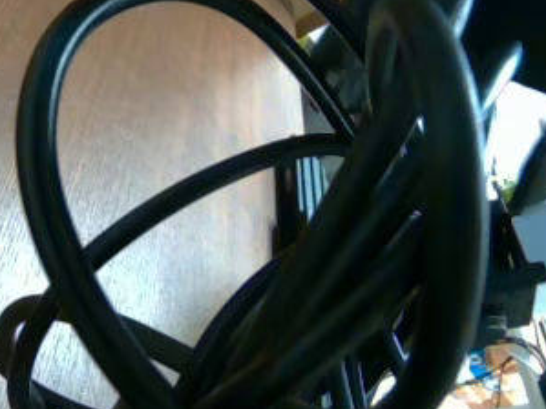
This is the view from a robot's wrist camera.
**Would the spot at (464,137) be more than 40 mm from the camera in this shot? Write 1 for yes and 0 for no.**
1

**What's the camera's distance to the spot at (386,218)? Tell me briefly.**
It's 75 mm away.

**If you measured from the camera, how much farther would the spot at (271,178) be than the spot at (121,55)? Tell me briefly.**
Estimated 143 mm.

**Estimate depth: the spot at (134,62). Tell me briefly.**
Depth: 414 mm.

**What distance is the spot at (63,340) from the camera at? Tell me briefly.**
Maybe 266 mm.

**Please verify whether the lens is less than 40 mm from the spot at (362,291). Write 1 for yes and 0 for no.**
0

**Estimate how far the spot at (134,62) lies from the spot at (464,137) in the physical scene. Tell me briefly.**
Just about 379 mm.

